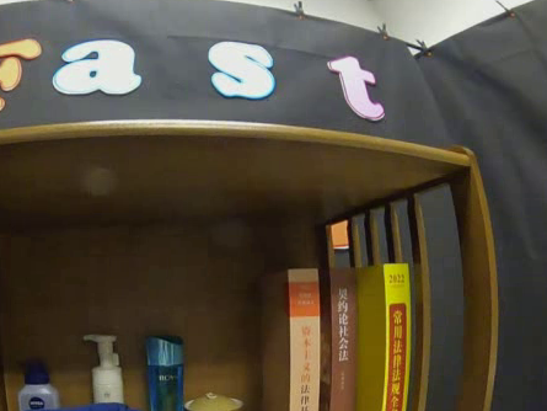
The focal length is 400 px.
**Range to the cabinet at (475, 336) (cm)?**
33.9 cm

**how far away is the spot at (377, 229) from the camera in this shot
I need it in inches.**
22.1 in

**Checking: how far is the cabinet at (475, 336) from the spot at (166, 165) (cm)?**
34.2 cm

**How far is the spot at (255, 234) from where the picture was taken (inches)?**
26.1 in

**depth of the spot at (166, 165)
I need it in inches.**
13.9 in

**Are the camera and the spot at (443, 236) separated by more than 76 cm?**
yep

